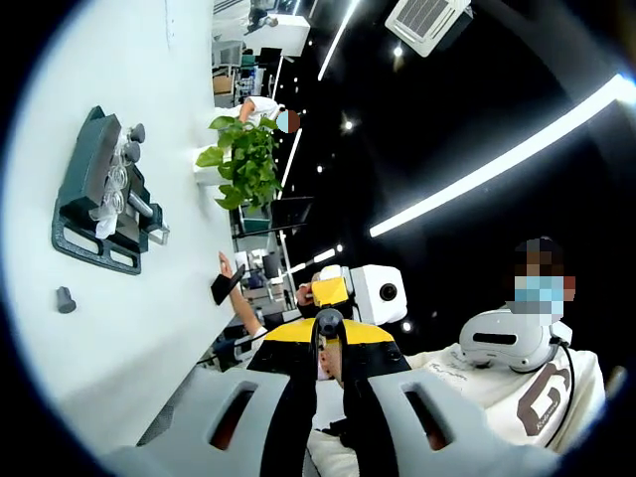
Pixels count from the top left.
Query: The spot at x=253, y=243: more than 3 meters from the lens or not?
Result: yes
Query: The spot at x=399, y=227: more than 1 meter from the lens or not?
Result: yes
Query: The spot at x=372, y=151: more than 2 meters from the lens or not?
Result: yes
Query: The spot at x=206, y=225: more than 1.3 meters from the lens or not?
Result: no
